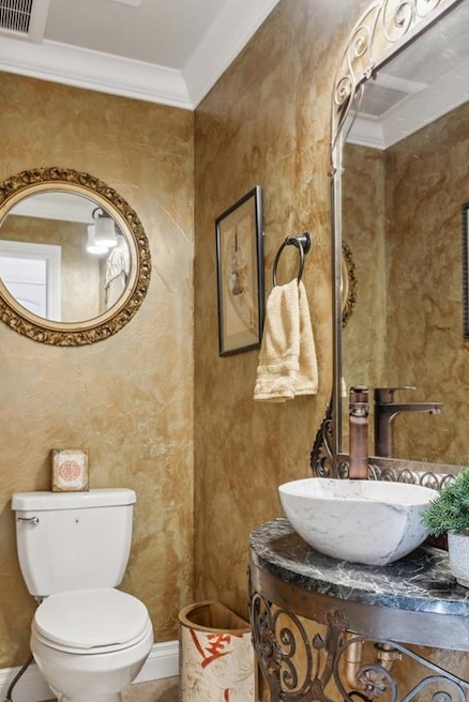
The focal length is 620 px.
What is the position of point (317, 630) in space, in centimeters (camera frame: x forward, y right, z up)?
(165, 23, -78)

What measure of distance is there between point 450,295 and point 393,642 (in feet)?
2.33

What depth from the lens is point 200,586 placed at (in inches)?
102

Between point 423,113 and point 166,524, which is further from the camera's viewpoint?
point 166,524

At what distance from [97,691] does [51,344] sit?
1.35 meters

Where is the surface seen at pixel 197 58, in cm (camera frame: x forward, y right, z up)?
(265, -15, 118)

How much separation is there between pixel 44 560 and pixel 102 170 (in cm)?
160

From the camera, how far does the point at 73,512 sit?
231 centimetres

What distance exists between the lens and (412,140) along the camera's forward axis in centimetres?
143

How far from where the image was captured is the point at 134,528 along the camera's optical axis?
2.61 metres

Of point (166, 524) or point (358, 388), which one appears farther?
point (166, 524)

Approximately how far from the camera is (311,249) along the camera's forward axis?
1825 millimetres

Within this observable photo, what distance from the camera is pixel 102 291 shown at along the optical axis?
2.64 meters

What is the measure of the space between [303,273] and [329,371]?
0.33 metres

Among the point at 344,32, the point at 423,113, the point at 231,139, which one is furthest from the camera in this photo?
the point at 231,139

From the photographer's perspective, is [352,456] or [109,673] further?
[109,673]

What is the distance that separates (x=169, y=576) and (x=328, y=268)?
162cm

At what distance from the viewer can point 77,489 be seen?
244cm

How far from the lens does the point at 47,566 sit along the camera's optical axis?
88.7 inches

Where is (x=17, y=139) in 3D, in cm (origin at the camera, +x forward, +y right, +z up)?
(258, -86, 83)

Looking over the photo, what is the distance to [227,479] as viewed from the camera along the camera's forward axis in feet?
7.72

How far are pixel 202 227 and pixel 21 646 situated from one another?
1877mm

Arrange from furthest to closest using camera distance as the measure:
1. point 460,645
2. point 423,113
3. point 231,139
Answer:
point 231,139 → point 423,113 → point 460,645
